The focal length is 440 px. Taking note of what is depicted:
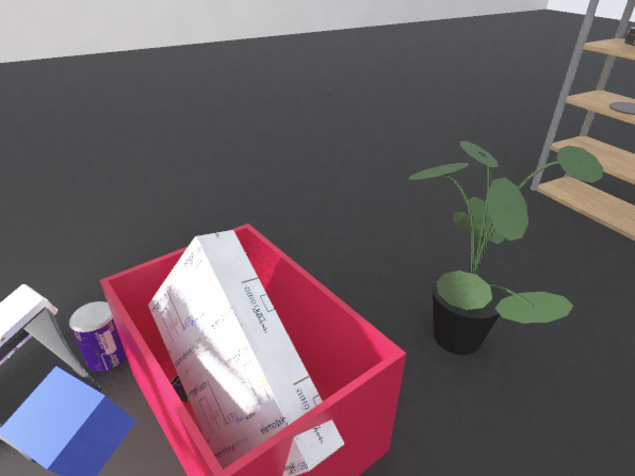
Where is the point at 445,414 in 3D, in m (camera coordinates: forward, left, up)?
(0.727, -0.210, -0.290)

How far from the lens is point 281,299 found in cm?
77.2

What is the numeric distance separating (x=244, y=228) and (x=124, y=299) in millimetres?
229

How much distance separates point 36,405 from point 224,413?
0.773 feet

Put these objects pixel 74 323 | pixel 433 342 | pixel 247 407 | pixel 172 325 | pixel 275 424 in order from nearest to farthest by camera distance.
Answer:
1. pixel 275 424
2. pixel 247 407
3. pixel 172 325
4. pixel 74 323
5. pixel 433 342

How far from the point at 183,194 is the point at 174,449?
0.830 meters

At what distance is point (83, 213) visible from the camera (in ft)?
4.075

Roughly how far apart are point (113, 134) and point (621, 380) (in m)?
1.766

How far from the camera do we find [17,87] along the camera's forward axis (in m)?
2.259

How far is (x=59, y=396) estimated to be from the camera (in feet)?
1.240

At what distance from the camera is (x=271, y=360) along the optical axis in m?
0.503

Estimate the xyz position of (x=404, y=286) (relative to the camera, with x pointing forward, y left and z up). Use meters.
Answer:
(0.990, -0.194, -0.110)

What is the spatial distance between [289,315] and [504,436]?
39.2 cm

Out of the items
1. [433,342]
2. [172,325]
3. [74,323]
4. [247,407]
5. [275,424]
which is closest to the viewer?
[275,424]

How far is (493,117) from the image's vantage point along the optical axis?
1900 mm

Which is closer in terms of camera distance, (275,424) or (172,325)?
(275,424)

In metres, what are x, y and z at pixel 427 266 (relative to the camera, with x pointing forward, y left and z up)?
(1.051, -0.261, -0.068)

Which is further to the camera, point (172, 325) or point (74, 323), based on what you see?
point (74, 323)

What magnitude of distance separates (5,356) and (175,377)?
350 mm

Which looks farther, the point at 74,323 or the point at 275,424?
the point at 74,323

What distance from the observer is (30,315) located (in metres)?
0.468

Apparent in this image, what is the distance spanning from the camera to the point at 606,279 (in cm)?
101.6

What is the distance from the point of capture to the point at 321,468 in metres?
0.548
